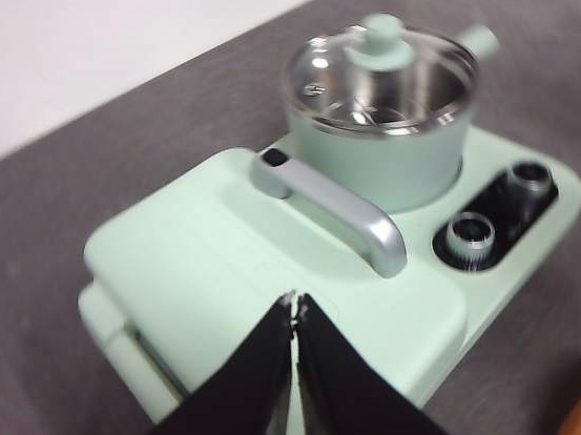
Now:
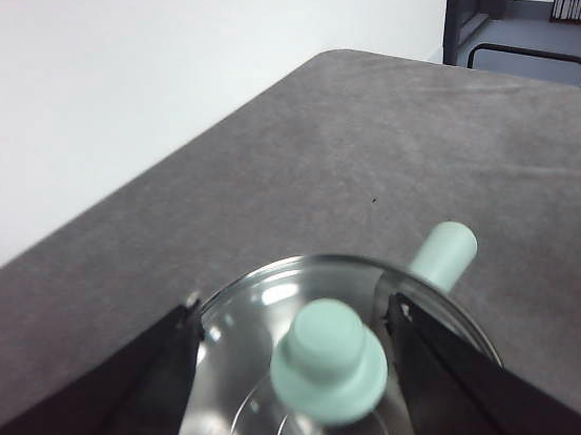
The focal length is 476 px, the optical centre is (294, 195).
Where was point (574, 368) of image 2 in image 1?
[558, 149]
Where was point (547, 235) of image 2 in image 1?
[572, 79]
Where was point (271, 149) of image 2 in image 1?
[364, 15]
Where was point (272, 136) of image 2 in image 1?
[366, 6]
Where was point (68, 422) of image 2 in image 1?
on the gripper
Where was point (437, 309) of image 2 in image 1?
[452, 48]
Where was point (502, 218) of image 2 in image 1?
[540, 67]
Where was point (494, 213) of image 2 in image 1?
[534, 64]
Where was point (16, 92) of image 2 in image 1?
out of view
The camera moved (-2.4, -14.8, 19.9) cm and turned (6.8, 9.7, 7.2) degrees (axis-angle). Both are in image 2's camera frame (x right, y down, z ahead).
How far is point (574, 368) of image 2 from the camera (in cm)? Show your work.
Same point in image 1: (558, 149)
Lens distortion: small
Corrected for the turn = (558, 149) rotated by (-6.8, -9.7, -7.2) degrees = (456, 182)
Disparity in y = 182 - 368 = -186 px
Pixels from centre = 182 - 195 = -13 px
Depth = (focal length * move down - pixels from centre * move ahead) / disparity = (476 * (-14.8) - (-13) * 19.9) / (-186) = (-7044.8 - (-258.7)) / (-186) = -6786.1 / (-186) = 36.5 cm
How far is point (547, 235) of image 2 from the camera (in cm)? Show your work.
Same point in image 1: (572, 79)
Lens distortion: small
Corrected for the turn = (572, 79) rotated by (-6.8, -9.7, -7.2) degrees = (457, 118)
Disparity in y = 118 - 235 = -117 px
Pixels from centre = 118 - 195 = -77 px
Depth = (focal length * move down - pixels from centre * move ahead) / disparity = (476 * (-14.8) - (-77) * 19.9) / (-117) = (-7044.8 - (-1532.3)) / (-117) = -5512.5 / (-117) = 47.1 cm
